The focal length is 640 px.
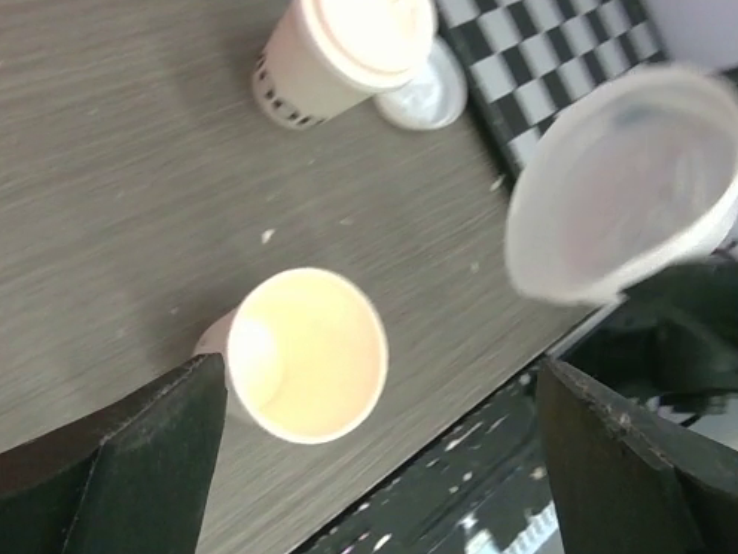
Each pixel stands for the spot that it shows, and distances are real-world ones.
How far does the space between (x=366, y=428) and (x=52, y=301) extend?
0.728ft

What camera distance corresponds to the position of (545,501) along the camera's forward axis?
1.750 ft

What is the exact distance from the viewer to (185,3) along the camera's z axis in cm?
44.4

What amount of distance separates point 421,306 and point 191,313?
18.2cm

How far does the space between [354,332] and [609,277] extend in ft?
0.587

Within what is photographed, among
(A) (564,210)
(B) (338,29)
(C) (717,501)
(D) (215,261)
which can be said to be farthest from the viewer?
(D) (215,261)

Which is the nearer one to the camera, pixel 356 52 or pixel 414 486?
pixel 356 52

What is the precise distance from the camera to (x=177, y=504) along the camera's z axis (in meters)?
0.115

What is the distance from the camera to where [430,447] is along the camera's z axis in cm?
49.0

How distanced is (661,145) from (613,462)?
14.5cm

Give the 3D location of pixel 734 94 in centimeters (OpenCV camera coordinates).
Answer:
(11.6, -5.8, 20.0)

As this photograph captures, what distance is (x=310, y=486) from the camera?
0.432 metres

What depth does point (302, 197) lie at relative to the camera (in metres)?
0.466

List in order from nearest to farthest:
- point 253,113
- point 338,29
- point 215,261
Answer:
1. point 338,29
2. point 215,261
3. point 253,113

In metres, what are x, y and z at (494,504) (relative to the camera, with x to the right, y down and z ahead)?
(0.101, 0.181, 0.506)

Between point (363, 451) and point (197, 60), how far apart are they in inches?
11.58

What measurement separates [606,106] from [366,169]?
0.294m

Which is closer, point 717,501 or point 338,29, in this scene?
point 717,501

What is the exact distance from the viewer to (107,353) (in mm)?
380

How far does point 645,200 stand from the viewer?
0.675ft

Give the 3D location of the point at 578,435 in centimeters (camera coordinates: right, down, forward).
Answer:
(3.8, 2.9, 11.5)

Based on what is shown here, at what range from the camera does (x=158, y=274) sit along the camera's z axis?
40.4 cm

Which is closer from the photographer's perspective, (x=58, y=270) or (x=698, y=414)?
(x=58, y=270)
